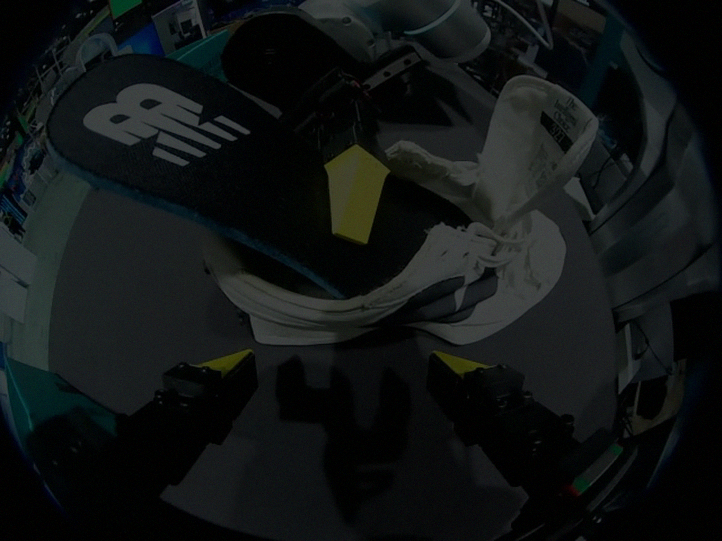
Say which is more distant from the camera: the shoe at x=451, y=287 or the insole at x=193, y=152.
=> The shoe.
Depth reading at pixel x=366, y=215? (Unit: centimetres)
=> 10.1 cm.
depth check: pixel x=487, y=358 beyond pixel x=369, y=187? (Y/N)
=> Y.
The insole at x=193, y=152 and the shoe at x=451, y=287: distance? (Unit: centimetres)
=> 12.4 cm.
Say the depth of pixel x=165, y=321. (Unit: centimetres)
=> 17.7 cm.
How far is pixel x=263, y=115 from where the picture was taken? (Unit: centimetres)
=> 7.6 cm.
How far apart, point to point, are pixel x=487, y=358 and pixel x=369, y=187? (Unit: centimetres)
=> 17.0 cm.
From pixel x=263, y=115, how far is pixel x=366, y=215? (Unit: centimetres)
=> 6.1 cm.
